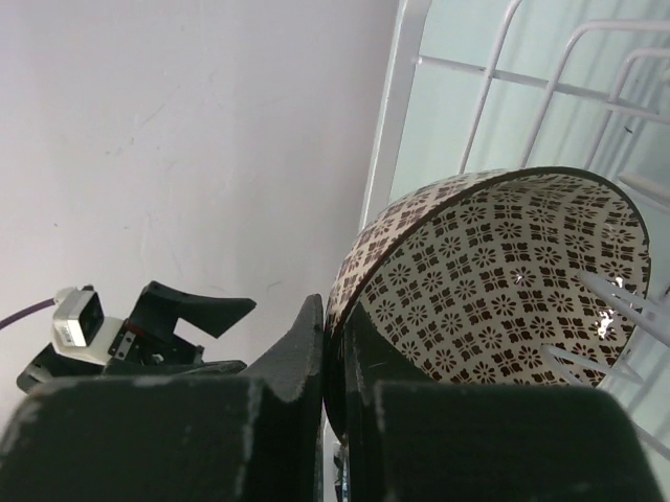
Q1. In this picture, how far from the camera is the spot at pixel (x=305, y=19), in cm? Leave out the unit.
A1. 52.9

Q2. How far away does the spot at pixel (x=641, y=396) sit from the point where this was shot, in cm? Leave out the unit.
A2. 18.0

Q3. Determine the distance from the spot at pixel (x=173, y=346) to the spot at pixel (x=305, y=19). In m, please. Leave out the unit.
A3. 0.436

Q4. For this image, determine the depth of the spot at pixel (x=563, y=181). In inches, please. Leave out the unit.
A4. 5.4

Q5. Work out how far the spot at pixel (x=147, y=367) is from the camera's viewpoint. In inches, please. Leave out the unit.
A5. 15.1

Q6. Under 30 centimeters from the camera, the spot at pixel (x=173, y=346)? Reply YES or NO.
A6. NO.

